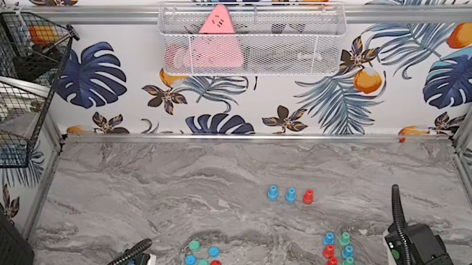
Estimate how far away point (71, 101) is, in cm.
118.9
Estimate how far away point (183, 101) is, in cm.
118.9
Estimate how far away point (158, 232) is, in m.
1.036
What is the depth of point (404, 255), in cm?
62.1
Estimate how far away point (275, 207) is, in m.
1.090
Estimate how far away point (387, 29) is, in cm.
100.0
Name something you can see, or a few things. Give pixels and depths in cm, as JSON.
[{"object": "pink triangle card", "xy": [217, 43], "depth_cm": 93.0}]
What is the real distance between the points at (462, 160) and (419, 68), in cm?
34.2
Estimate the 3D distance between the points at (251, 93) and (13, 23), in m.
0.591
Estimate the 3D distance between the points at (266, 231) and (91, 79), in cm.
61.5
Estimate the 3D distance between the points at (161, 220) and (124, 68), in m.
0.409
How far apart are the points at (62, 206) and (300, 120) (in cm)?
69.9
